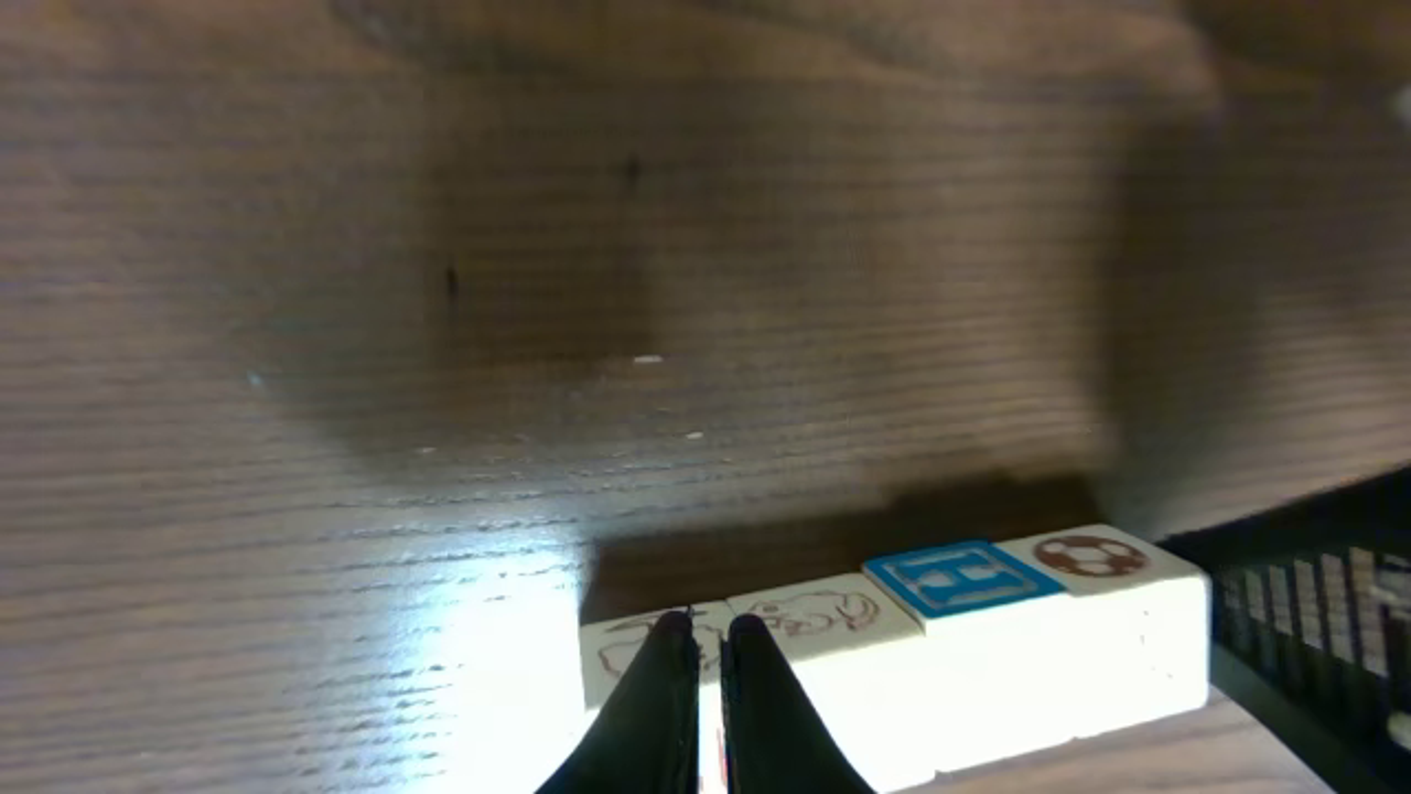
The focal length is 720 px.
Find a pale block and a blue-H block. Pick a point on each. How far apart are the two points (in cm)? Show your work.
Pale block: pixel (1138, 620), depth ≈ 13.4 cm
Blue-H block: pixel (962, 576), depth ≈ 14.2 cm
Gap in the image plane ≈ 3.2 cm
Depth gap = 14.2 − 13.4 = 0.8 cm
Straight-line distance = √(gap in the image plane² + depth gap²) = √(3.2² + 0.8²) = 3.3 cm
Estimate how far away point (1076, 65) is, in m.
0.150
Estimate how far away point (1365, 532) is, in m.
0.109
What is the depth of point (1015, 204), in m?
0.151
